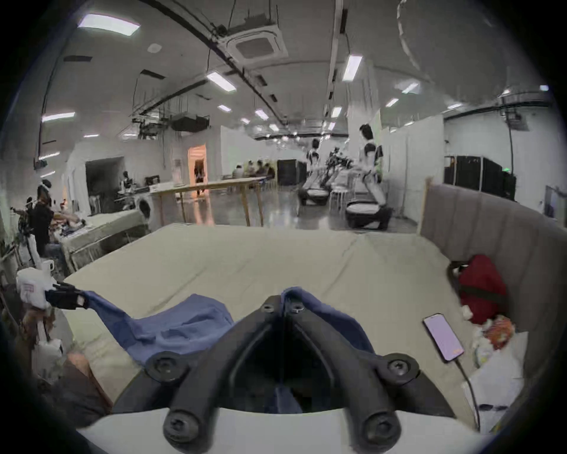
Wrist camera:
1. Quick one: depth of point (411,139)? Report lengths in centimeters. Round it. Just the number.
212
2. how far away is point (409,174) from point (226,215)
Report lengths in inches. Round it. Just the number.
147
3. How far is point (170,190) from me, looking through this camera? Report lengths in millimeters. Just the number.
2013
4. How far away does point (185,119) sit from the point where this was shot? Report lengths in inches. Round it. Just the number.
192
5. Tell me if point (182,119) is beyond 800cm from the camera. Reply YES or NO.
NO
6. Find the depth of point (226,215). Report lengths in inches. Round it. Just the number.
136
